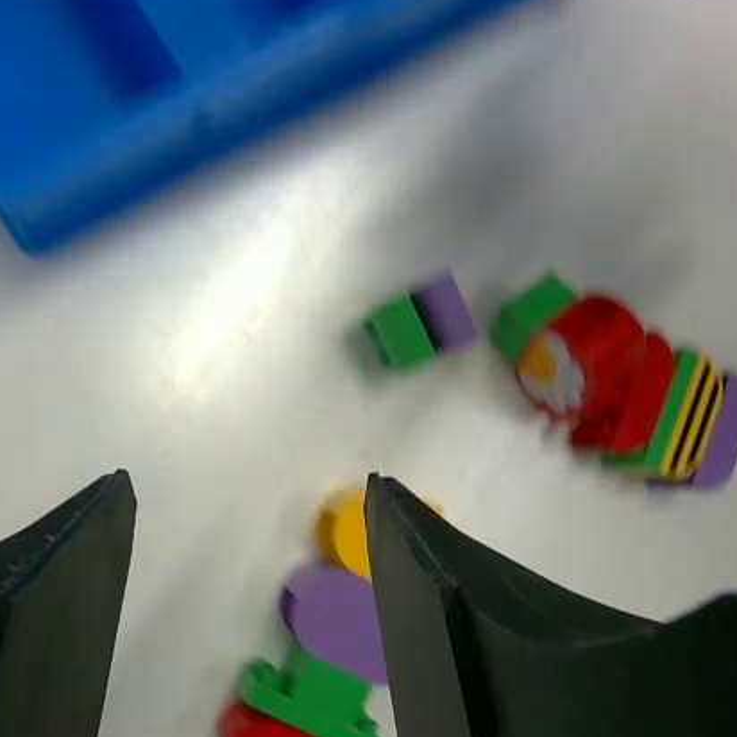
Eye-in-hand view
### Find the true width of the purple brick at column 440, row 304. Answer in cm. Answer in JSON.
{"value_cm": 1.9}

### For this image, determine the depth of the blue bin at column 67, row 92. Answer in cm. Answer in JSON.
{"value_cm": 31.3}

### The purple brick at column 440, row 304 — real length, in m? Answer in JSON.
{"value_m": 0.031}

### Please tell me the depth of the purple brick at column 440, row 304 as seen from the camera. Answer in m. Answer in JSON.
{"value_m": 0.291}

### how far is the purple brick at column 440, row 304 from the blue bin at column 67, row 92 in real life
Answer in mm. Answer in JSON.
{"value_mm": 191}

